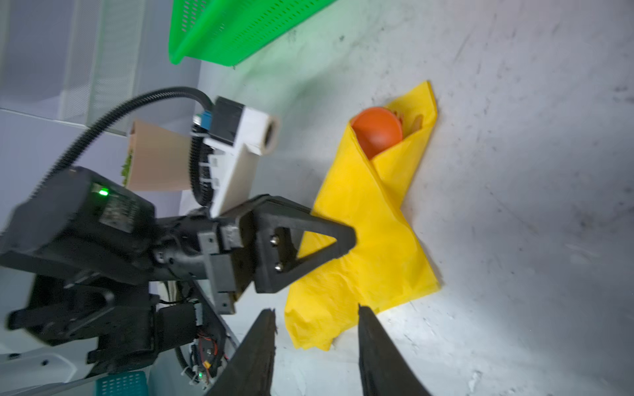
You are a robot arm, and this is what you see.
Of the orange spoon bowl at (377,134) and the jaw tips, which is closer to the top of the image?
The orange spoon bowl at (377,134) is closer to the top edge than the jaw tips.

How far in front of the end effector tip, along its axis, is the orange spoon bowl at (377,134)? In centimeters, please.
It's 10.0cm.

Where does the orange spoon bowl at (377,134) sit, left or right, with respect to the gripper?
Right, that's it.

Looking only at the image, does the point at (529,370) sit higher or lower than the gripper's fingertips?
The point at (529,370) is lower in the image.

